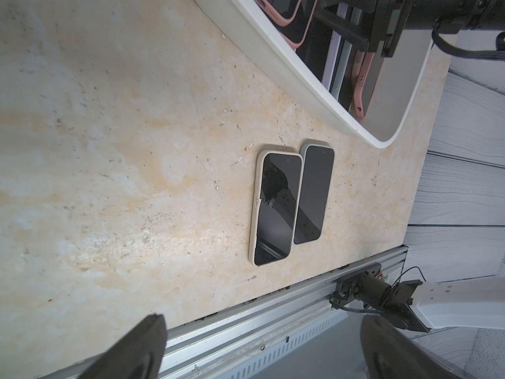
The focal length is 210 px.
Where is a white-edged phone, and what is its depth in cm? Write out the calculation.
Position in the image: (278, 165)
Edges: (270, 262), (281, 151)
Apparent size = √((281 − 270)² + (262 − 151)²) = 112 px
Physical size ≈ 14.6 cm
Depth = focal length × physical size ÷ apparent size = 210 × 14.6 ÷ 112 = 27.4 cm
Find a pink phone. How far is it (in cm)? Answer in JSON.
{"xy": [280, 13], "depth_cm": 21.9}
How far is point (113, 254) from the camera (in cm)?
19.4
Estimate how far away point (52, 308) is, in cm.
17.5
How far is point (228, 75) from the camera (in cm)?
22.1
